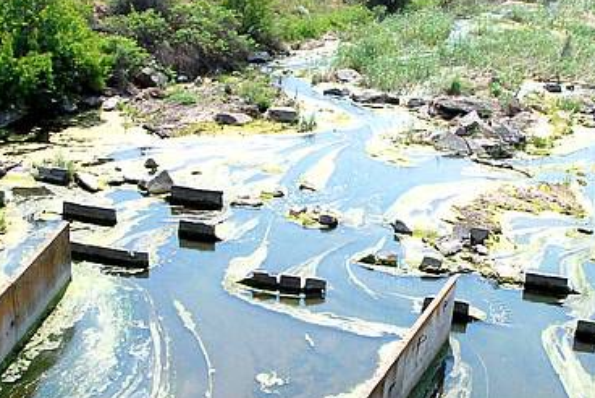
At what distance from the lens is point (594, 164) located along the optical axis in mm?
19739

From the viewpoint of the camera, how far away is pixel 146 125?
66.6ft

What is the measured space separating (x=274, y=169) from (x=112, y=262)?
5.25m

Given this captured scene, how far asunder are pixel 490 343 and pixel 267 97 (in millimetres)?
11293

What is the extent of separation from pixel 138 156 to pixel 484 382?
9.82 metres

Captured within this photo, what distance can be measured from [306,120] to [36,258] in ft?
34.2

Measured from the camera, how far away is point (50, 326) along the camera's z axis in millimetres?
12281

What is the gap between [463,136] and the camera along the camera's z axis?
20.7 meters

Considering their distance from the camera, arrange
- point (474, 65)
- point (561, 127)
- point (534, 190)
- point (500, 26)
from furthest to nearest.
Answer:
point (500, 26)
point (474, 65)
point (561, 127)
point (534, 190)

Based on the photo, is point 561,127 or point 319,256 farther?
point 561,127

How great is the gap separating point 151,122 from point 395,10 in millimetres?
16215

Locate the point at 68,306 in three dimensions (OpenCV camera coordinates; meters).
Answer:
(-3.24, 1.53, 12.80)

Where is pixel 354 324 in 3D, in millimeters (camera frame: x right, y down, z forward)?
(826, 1797, 12598)

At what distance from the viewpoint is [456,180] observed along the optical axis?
18.3 metres

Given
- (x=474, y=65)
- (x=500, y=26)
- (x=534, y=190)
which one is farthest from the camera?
(x=500, y=26)

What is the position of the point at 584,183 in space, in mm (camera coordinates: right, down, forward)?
(6107, -329, 18455)

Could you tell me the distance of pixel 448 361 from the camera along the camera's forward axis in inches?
470

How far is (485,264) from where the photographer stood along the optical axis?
14.5m

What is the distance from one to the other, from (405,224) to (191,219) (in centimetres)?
377

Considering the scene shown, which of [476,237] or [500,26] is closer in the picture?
[476,237]

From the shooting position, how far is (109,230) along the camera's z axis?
15186mm

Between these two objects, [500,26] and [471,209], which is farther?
[500,26]

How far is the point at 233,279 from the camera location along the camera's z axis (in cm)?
1378
